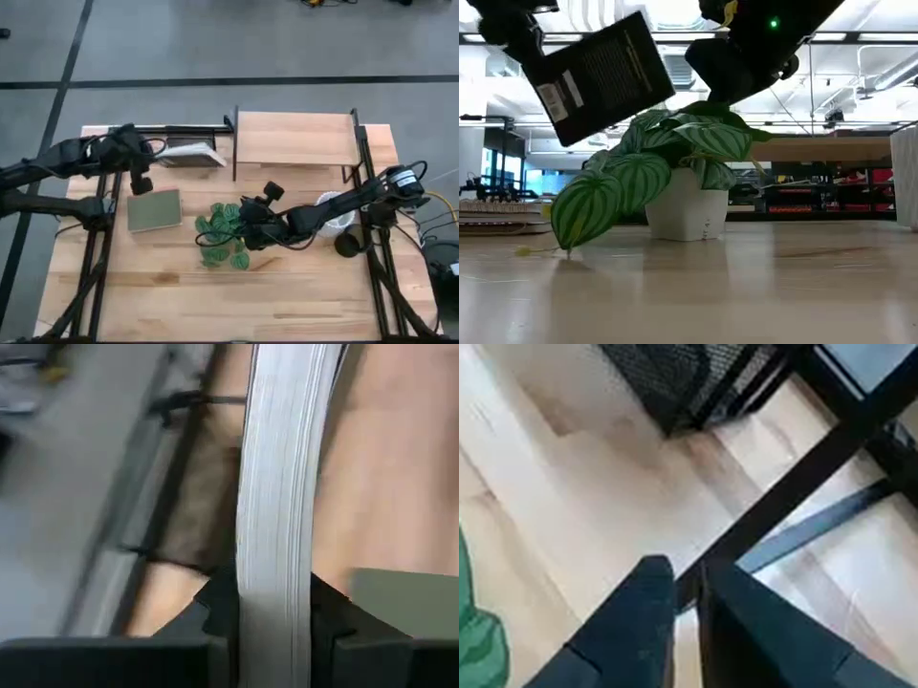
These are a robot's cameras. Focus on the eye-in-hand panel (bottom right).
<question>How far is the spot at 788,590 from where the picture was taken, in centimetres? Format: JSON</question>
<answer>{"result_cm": 35.3}</answer>
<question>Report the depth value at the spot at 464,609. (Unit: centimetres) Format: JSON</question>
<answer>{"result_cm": 12.1}</answer>
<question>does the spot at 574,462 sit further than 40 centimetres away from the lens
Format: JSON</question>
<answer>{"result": false}</answer>
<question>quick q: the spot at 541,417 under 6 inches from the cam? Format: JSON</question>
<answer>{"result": false}</answer>
